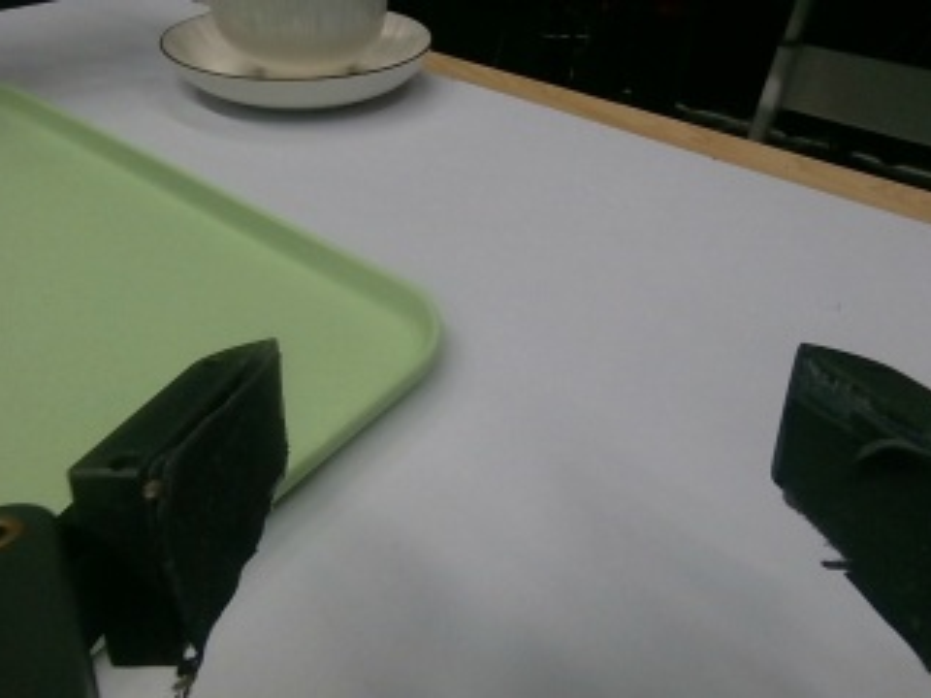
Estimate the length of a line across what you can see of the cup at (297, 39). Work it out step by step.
Real size ≈ 9.1 cm
Edge pixels: (225, 39), (373, 39)
Apparent size = 373 - 225 = 148 px
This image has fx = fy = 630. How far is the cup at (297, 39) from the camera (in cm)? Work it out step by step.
Distance = focal length · real size / apparent size = 630 · 9.1 / 148 = 38.7 cm
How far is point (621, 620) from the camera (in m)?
0.164
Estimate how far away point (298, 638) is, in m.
0.158
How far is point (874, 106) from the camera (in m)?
1.455
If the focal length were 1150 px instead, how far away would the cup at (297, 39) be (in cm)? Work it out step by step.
Distance = focal length · real size / apparent size = 1150 · 9.1 / 148 = 70.7 cm
